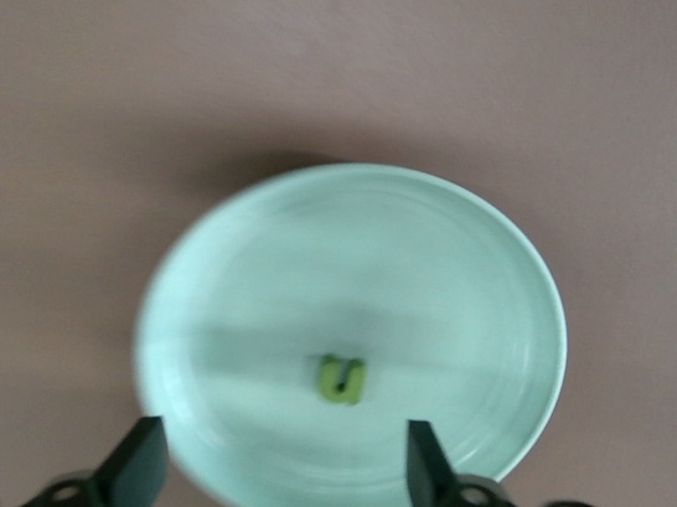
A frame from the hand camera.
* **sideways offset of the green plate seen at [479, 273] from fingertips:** right by 87mm
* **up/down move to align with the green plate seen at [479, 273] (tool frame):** up by 46mm
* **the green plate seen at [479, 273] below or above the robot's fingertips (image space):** above
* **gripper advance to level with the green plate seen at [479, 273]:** 69mm
